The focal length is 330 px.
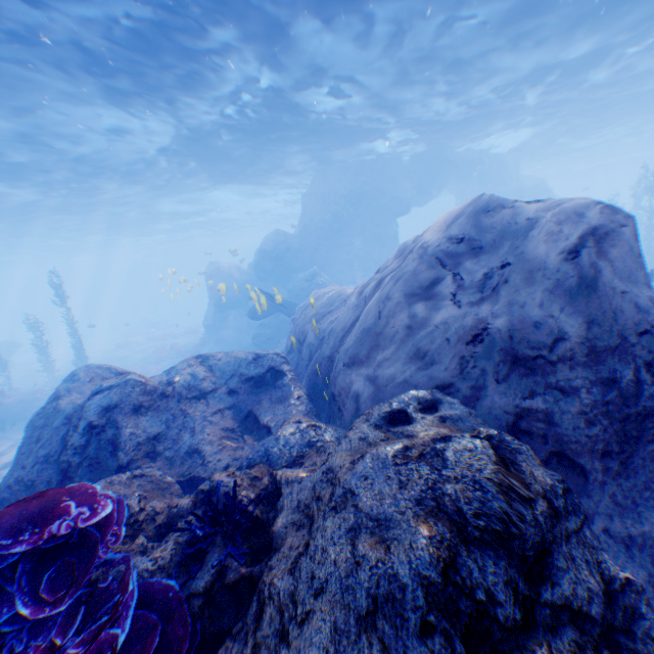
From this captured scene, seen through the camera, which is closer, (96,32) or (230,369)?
(230,369)

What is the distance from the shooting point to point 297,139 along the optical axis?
19.8 metres

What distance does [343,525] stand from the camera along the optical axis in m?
1.93

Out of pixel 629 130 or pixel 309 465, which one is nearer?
pixel 309 465

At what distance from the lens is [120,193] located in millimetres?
24500

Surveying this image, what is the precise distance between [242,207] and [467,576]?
39.3 meters

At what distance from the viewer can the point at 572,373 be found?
3.01 m

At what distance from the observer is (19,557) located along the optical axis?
2.10 m

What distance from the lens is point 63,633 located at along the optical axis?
1966mm

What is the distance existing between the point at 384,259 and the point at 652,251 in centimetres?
1828

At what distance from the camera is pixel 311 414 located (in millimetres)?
5434

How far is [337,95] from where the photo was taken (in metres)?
15.4

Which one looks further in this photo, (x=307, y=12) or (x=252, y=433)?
(x=307, y=12)

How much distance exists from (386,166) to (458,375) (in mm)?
27211

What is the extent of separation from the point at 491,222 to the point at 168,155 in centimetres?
2034

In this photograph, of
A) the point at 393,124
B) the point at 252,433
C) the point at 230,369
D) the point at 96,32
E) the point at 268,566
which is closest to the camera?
the point at 268,566

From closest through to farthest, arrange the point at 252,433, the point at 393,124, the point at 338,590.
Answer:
the point at 338,590, the point at 252,433, the point at 393,124

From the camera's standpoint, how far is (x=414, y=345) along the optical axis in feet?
13.9

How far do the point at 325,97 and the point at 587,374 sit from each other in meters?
16.9

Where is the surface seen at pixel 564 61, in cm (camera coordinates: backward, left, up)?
(-1578, -1147, 1280)

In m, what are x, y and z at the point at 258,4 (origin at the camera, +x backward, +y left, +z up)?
(-9.48, 2.00, 9.35)

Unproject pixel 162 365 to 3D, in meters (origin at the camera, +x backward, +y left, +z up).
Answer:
(-28.05, 14.07, -3.29)

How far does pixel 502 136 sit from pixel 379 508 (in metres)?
32.1
